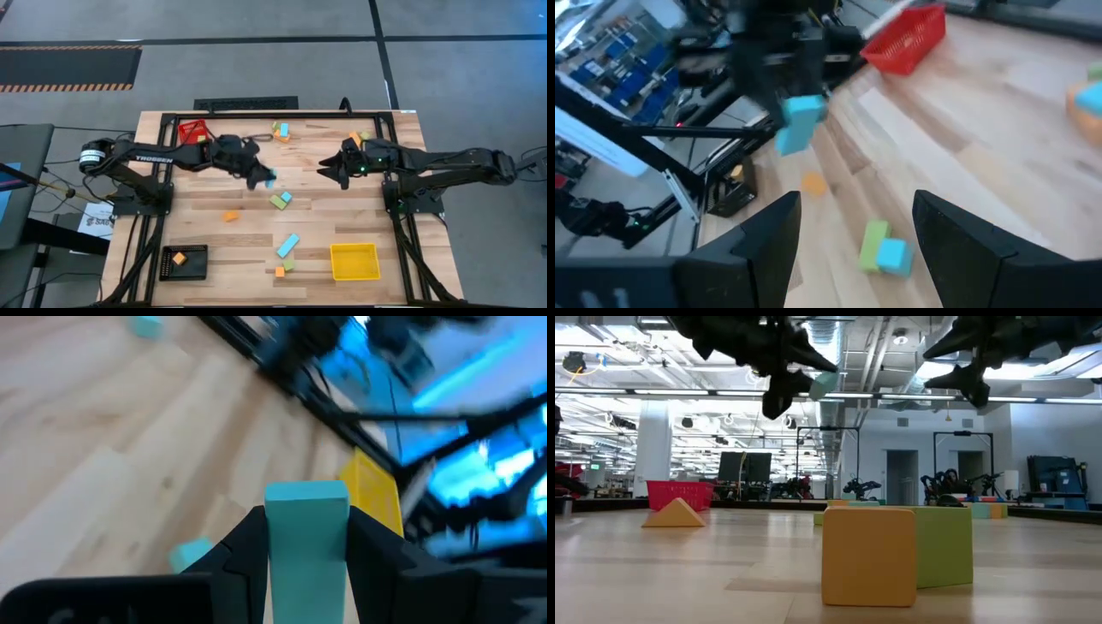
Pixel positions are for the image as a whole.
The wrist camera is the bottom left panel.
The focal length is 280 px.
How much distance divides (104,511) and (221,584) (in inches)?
9.63

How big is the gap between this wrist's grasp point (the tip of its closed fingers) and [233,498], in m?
0.245

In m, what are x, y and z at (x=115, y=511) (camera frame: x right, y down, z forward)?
(-0.148, 0.036, 0.254)

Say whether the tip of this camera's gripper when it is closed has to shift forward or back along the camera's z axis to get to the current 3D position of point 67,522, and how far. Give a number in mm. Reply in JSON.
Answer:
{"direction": "forward", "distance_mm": 117}

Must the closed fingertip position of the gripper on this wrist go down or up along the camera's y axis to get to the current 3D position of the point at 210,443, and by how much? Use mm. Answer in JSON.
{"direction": "up", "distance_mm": 57}

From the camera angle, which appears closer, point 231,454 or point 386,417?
point 231,454

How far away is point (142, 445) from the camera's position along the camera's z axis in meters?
0.302

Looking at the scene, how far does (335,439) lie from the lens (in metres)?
0.587

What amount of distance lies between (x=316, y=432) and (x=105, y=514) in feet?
1.318

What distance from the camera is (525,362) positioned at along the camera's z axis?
127.66 inches

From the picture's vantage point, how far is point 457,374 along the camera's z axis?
3.668 meters

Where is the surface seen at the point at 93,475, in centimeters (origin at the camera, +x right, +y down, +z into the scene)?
(-17.1, 0.2, 25.6)

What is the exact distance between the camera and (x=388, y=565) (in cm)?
6.5

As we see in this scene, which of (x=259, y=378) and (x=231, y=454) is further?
(x=259, y=378)

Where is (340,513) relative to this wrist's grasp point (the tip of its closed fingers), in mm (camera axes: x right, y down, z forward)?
(11, -6, -18)

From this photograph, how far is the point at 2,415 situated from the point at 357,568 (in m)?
0.309

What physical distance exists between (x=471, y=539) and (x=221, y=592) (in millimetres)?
850

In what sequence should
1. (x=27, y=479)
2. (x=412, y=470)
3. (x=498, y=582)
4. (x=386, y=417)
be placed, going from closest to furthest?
(x=498, y=582) → (x=27, y=479) → (x=386, y=417) → (x=412, y=470)

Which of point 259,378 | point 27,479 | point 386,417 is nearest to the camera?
point 27,479

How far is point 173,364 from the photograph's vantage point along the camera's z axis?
393 mm

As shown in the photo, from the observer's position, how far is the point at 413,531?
0.738 m

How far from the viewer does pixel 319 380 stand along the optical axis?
657mm

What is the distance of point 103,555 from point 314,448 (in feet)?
1.242

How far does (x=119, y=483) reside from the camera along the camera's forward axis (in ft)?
0.878

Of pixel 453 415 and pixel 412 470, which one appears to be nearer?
pixel 453 415

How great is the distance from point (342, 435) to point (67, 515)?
1.658ft

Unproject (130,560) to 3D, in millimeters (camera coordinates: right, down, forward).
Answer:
(-129, 77, 242)
